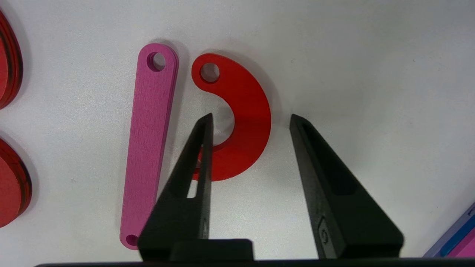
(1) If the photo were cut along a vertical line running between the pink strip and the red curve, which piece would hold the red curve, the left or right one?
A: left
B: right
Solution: B
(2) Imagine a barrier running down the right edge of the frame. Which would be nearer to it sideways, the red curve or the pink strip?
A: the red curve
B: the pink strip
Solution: A
